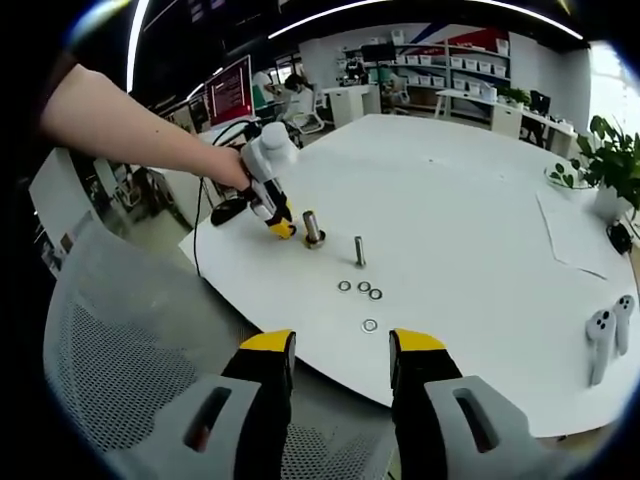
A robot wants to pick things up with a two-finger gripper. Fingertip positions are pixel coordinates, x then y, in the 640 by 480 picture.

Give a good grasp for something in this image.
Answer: [[298, 225], [327, 231]]

